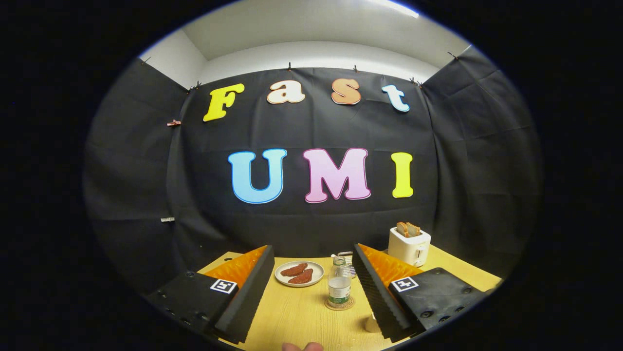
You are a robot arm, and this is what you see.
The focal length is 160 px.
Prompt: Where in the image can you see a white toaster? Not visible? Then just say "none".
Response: (409, 246)

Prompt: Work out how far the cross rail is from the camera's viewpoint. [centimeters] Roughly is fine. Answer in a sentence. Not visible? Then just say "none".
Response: none

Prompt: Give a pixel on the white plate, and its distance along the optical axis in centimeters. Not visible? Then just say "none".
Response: (299, 273), 54 centimeters

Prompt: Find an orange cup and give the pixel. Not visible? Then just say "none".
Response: none

